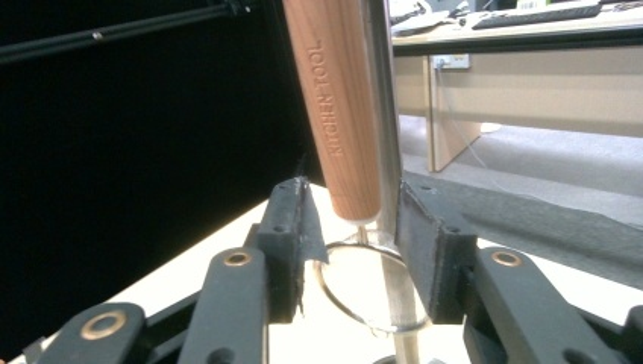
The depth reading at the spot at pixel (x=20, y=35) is 92 centimetres.
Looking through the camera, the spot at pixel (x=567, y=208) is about 141 centimetres away.
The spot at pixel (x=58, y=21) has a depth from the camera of 97 centimetres.
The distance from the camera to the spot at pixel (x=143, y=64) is 113 centimetres.
